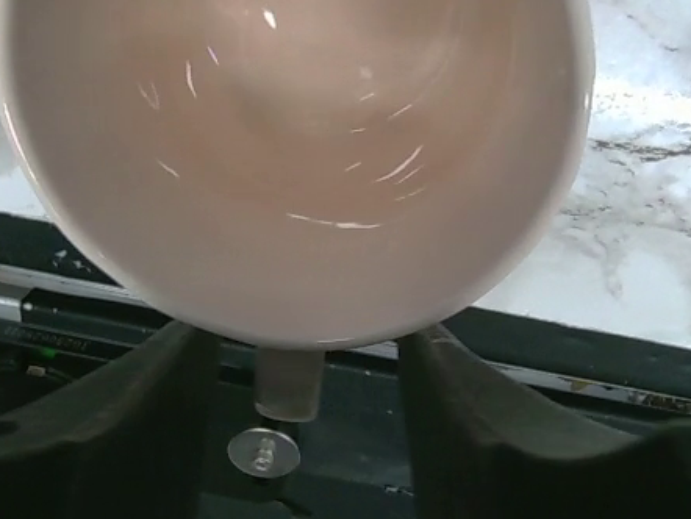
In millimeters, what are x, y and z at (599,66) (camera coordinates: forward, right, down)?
(167, 70, -53)

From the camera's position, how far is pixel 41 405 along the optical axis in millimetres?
87

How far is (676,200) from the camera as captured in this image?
0.618 feet

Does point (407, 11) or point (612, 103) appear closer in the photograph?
point (407, 11)

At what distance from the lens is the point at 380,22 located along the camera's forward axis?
0.15 metres

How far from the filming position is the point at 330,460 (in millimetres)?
262

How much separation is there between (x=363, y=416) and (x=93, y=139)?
0.17 m

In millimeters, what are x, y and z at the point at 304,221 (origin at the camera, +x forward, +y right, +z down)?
(134, -9, -8)

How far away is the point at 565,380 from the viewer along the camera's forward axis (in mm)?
238

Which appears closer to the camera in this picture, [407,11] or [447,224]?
[447,224]

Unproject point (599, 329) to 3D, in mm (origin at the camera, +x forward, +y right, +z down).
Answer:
(217, 89, 24)

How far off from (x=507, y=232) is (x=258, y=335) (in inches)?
1.85

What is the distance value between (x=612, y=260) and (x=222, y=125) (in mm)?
135

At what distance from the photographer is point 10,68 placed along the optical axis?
0.09m

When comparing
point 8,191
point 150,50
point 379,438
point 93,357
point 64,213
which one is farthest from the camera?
point 379,438

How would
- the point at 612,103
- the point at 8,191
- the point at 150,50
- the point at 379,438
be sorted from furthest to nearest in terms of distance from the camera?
1. the point at 379,438
2. the point at 8,191
3. the point at 612,103
4. the point at 150,50

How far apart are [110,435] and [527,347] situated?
18.0cm

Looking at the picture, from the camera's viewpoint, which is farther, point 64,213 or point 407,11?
point 407,11

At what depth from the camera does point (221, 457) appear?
260 millimetres

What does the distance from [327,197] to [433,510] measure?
0.229ft

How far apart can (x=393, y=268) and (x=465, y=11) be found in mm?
63

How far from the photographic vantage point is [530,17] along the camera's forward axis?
103mm

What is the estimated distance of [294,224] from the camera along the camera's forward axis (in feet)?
0.44
